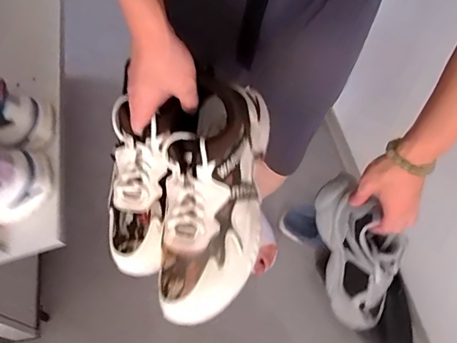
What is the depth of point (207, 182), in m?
0.428
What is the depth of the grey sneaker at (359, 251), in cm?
70.1
